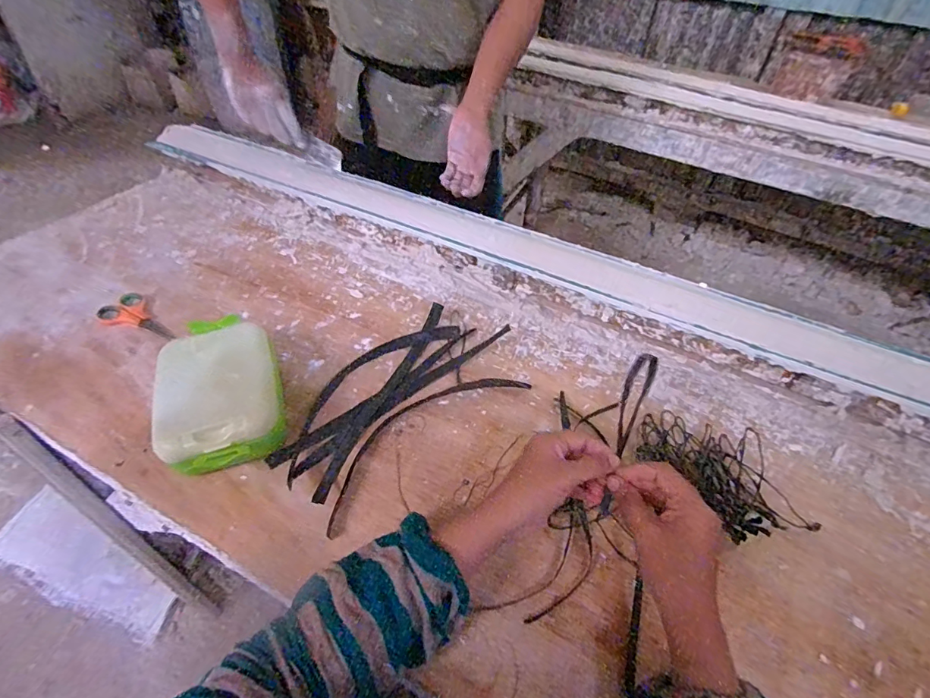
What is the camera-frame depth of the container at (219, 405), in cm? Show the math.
Opposite edges: (219, 320), (218, 471)
Physical size across the view ≈ 16.6 cm
Size in pixels = sqrt((219 - 218)^2 + (471 - 320)^2) = 151 px
Focal length ≈ 470 px
Depth = focal length * physical size / size in pixels = 470 * 16.6 / 151 = 51.7 cm
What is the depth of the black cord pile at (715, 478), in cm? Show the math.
Opposite edges: (665, 411), (808, 531)
Physical size across the view ≈ 20.2 cm
Size in pixels = sqrt((808 - 665)^2 + (531 - 411)^2) = 187 px
Depth = focal length * physical size / size in pixels = 470 * 20.2 / 187 = 50.8 cm
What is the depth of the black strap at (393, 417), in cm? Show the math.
Opposite edges: (326, 534), (527, 383)
Physical size across the view ≈ 28.4 cm
Size in pixels = sqrt((527 - 326)^2 + (534 - 383)^2) = 251 px
Depth = focal length * physical size / size in pixels = 470 * 28.4 / 251 = 53.2 cm
